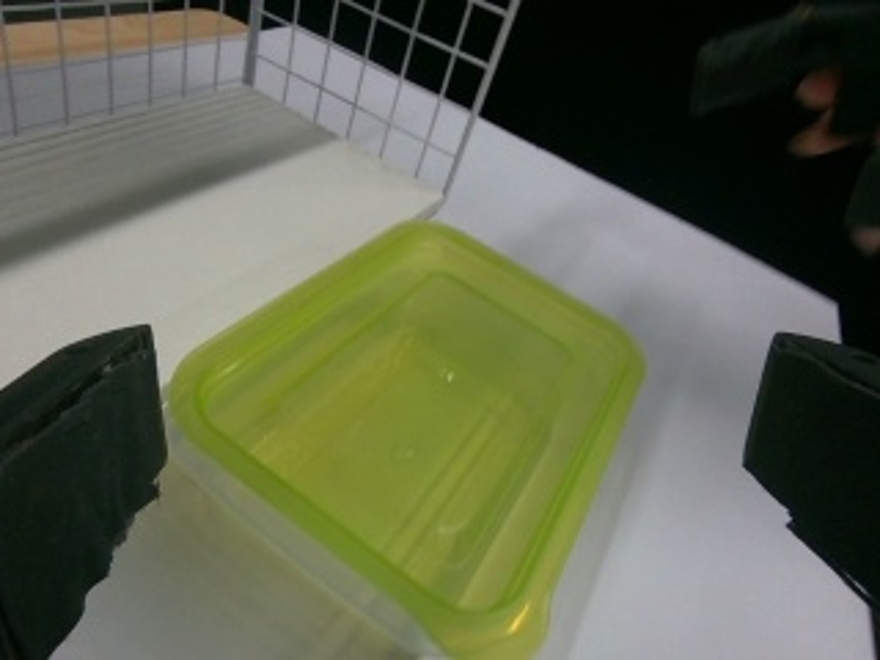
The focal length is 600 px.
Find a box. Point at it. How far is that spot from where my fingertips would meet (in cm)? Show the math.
Where the fingertips would meet: pixel (449, 370), depth: about 11.4 cm
Box: pixel (408, 413), depth: about 23.5 cm
Ahead = object depth - fingertip depth = 23.5 - 11.4 = 12.1 cm
Right of the fingertips: about -0.6 cm
Down from the fingertips: about 2.5 cm
Total distance = sqrt(ahead^2 + right^2 + down^2) = sqrt(12.1^2 + (-0.6)^2 + 2.5^2) = 12.4 cm
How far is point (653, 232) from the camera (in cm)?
43.5
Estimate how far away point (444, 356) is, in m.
0.263
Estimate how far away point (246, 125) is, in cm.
34.3
